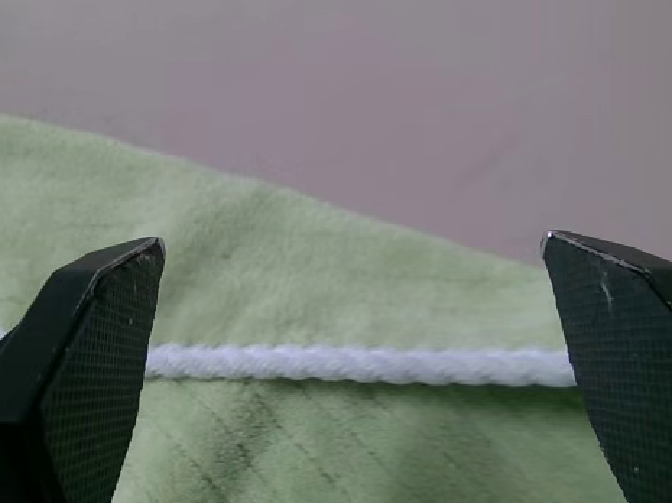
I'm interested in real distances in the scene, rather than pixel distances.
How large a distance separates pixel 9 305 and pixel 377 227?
4.85 inches

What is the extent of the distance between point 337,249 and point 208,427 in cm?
7.1

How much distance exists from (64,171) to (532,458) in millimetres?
201

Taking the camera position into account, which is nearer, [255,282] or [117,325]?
[117,325]

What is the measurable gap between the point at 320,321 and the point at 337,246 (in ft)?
0.103

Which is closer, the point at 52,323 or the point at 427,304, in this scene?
the point at 52,323

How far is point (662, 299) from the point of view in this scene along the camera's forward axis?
0.073 meters

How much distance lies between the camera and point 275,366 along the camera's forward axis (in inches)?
6.19

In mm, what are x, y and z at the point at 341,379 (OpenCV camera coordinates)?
(2, 35, 158)

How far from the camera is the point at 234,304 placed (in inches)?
6.95

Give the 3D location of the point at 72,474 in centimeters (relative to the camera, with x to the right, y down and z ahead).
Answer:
(-3.0, 2.6, 6.4)

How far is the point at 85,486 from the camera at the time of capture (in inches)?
2.67

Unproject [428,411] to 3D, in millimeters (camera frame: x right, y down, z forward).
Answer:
(24, 42, 154)

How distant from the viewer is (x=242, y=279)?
0.184 meters

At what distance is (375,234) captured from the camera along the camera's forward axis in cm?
19.7

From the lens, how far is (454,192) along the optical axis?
0.210 metres

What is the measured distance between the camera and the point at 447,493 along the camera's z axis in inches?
5.57

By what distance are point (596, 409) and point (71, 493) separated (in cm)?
7.3

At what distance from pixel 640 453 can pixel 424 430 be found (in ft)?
0.255

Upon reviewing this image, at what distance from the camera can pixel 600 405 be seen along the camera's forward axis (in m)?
0.087

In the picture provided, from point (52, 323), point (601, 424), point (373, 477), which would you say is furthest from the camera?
point (373, 477)

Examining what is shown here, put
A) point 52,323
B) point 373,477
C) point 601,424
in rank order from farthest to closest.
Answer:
1. point 373,477
2. point 601,424
3. point 52,323

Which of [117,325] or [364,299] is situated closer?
[117,325]
